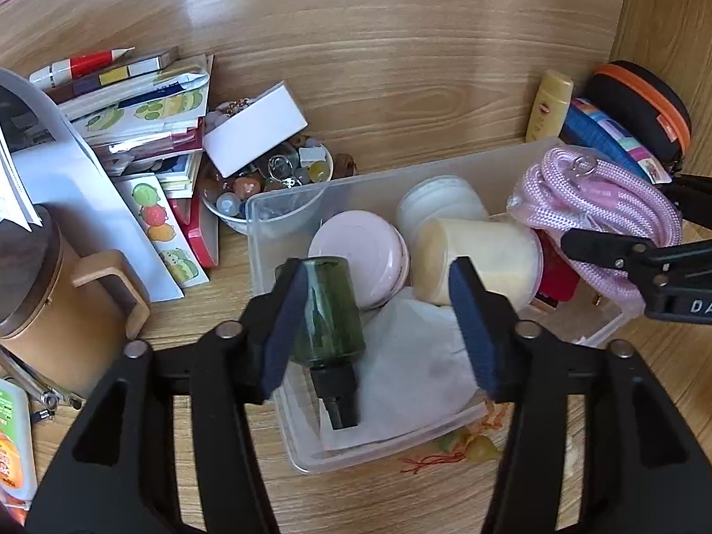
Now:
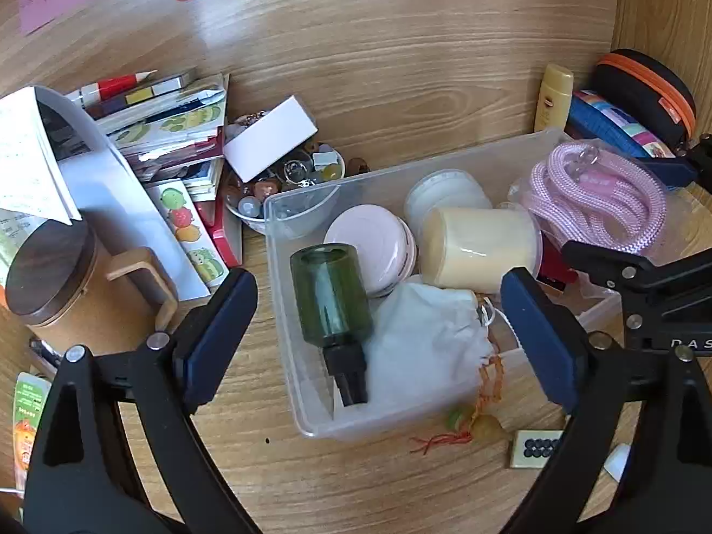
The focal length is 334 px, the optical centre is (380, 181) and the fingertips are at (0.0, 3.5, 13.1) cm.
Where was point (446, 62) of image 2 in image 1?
[445, 58]
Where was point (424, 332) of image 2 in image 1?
[419, 352]
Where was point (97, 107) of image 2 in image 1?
[67, 87]
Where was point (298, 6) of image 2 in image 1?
out of view
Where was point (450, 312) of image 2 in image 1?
[447, 332]
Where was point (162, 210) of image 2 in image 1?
[133, 208]
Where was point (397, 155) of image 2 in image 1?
[388, 153]
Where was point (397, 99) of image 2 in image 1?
[392, 93]
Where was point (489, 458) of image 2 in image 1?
[480, 476]
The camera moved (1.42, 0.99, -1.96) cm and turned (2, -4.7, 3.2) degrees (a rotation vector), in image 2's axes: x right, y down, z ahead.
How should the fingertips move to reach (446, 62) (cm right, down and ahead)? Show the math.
In image 1: (445, 58)
Lens distortion: small
Without the rotation = (445, 58) rotated by (-2, 4.7, -3.2) degrees = (466, 65)
Shift in x = 466 - 446 = 20 px
Pixels from centre = 466 - 380 = 86 px
Depth = (focal length × move right - pixels from centre × move ahead) / shift = (334 × 1.42 - 86 × (-1.96)) / 20 = (474.28 - (-168.56)) / 20 = 642.84 / 20 = 32.1 cm
Right of the camera ≈ 6.8 cm
Down from the camera ≈ -12.3 cm
Offset = (right, down, depth) - fingertips = (6.8, -12.3, 32.1) - (0.0, 3.5, 13.1) = (6.8, -15.8, 19.0) cm
Is that point where the fingertips would close? no
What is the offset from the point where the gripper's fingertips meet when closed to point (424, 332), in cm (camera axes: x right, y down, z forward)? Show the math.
In image 1: (419, 352)
Lens distortion: too large to triangulate
Depth ≈ 16.7 cm
Right of the camera ≈ 2.4 cm
Down from the camera ≈ 8.2 cm
Offset = (right, down, depth) - fingertips = (2.4, 8.2, 16.7) - (0.0, 3.5, 13.1) = (2.4, 4.7, 3.6) cm
Is that point where the fingertips would close? no
